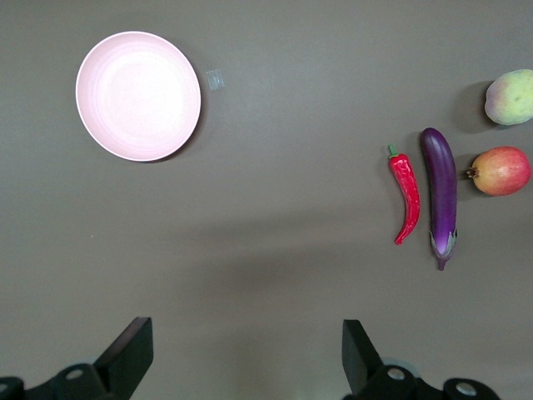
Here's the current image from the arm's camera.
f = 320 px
Q1. Which vertical line of a 3x3 composition grid lies closer to the pink plate located at (137, 87): left or right?
A1. left

Q2. Sharing only one half of the picture, right or left, which half would mostly leave out the purple eggplant?
A2. left

